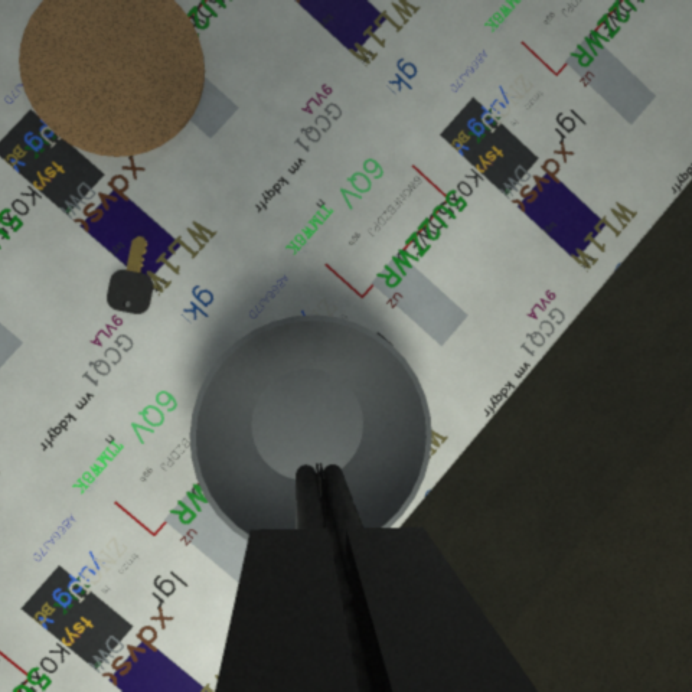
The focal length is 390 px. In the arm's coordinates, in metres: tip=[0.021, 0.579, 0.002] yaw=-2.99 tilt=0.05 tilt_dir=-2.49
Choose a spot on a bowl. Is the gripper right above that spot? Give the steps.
Bowl: at (309, 417)
Going straight down, the gripper lands at: (303, 443)
Offset right in the image ≈ 0.003 m
Offset up in the image ≈ 0.016 m
Image right, in the arm's axes = (cos(yaw), sin(yaw)) = (cos(-2.99), sin(-2.99)) = (-0.989, -0.151)
Image up, in the arm's axes = (-sin(yaw), cos(yaw)) = (0.151, -0.989)
Move = offset right × image right + offset up × image up = 0.003 × (-0.989, -0.151) + 0.016 × (0.151, -0.989) = (-0.001, -0.016) m
New position = tip + move = (0.021, 0.579) + (-0.001, -0.016) = (0.020, 0.563) m
Distance to move = √((-0.001)² + (-0.016)²) = 0.016 m
Lined up (within 0.02 m)? 0.016 < 0.02, so yes
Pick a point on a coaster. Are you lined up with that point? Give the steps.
Coaster: at (113, 72)
Going straight down, the gripper lands at: (303, 443)
Offset right in the image ≈ -0.108 m
Offset up in the image ≈ 0.217 m
Image right, in the arm's axes = (cos(yaw), sin(yaw)) = (cos(-2.99), sin(-2.99)) = (-0.989, -0.151)
Image up, in the arm's axes = (-sin(yaw), cos(yaw)) = (0.151, -0.989)
Move = offset right × image right + offset up × image up = -0.108 × (-0.989, -0.151) + 0.217 × (0.151, -0.989) = (0.140, -0.198) m
New position = tip + move = (0.021, 0.579) + (0.140, -0.198) = (0.161, 0.381) m
Distance to move = √(0.140² + (-0.198)²) = 0.242 m
Lined up (within 0.02 m)? 0.242 ≥ 0.02, so no
